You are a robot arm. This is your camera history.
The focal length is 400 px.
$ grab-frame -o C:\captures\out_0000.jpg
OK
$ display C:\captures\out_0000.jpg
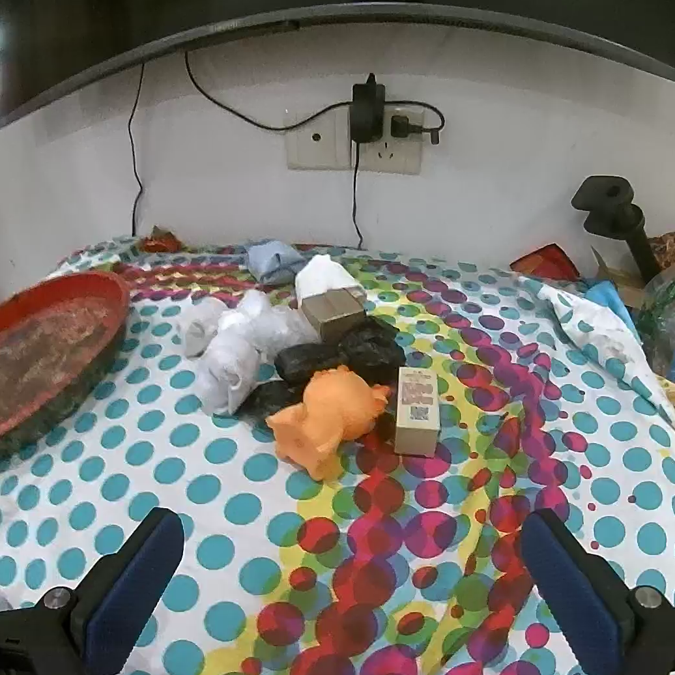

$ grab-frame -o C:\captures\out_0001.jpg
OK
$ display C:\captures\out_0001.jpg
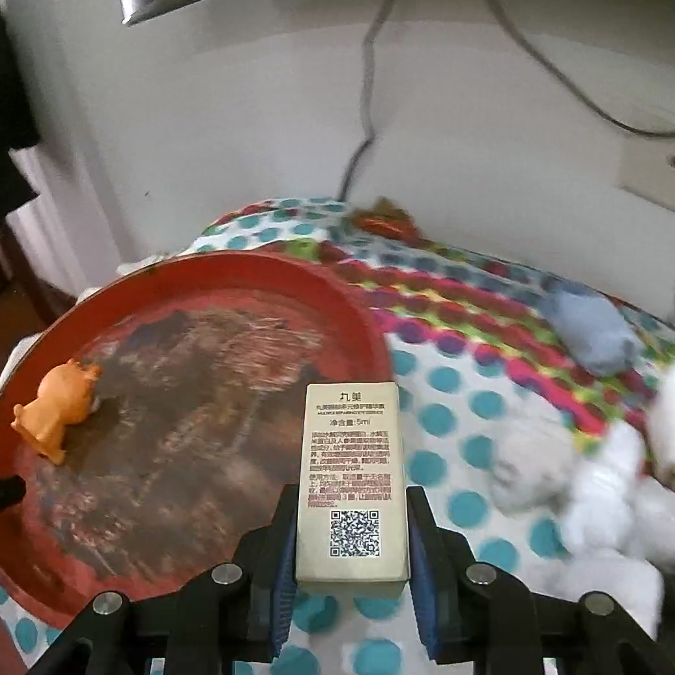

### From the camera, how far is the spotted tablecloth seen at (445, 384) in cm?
27.4 centimetres

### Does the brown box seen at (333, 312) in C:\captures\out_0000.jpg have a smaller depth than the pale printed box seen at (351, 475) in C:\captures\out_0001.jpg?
no

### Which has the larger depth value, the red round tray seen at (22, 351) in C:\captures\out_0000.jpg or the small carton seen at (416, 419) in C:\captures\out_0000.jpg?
the red round tray

